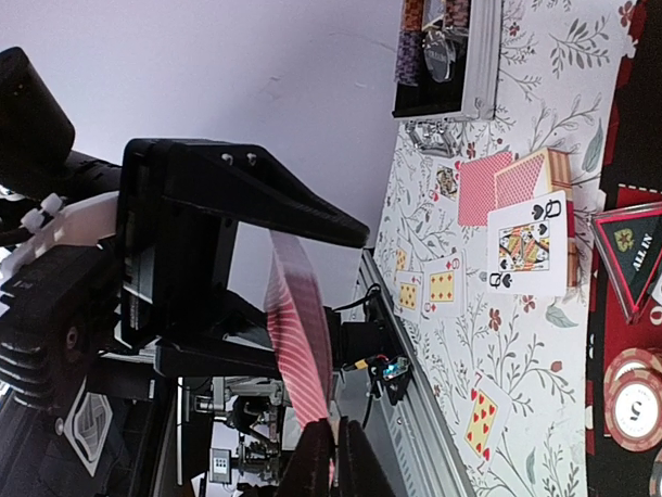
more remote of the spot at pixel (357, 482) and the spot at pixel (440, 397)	the spot at pixel (440, 397)
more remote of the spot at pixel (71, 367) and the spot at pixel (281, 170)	the spot at pixel (281, 170)
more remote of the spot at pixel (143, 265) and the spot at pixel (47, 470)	the spot at pixel (47, 470)
